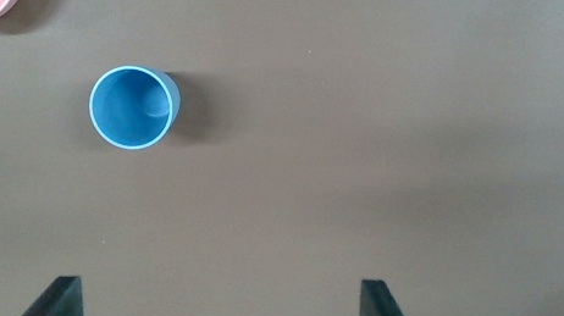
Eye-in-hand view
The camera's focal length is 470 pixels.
* **lateral gap to the cup located at [136, 99]:** 12 cm to the left.
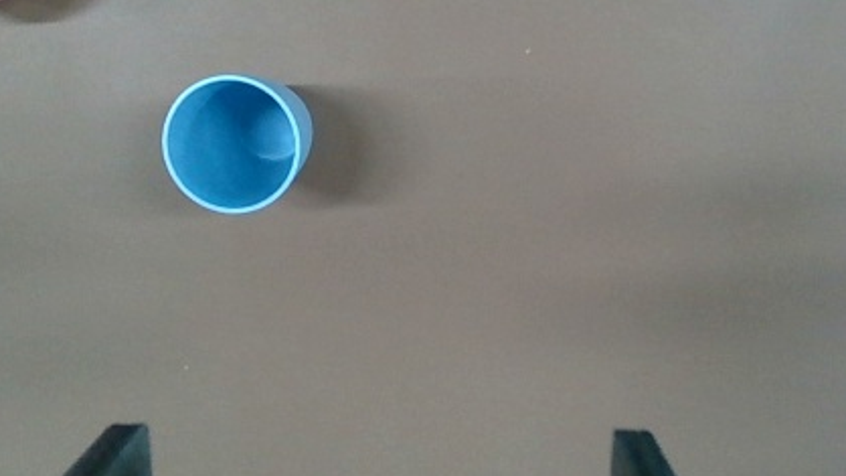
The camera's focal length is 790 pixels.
* **lateral gap to the cup located at [239, 130]:** 12 cm to the left.
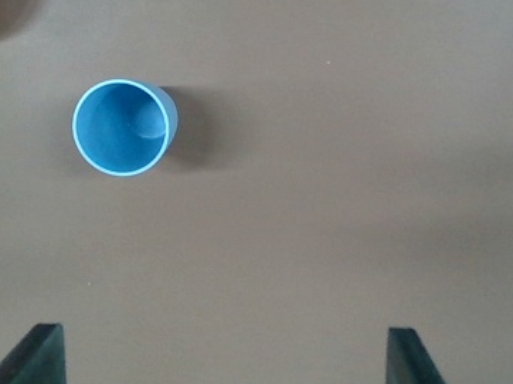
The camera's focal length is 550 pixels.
* **lateral gap to the cup located at [126, 118]:** 12 cm to the left.
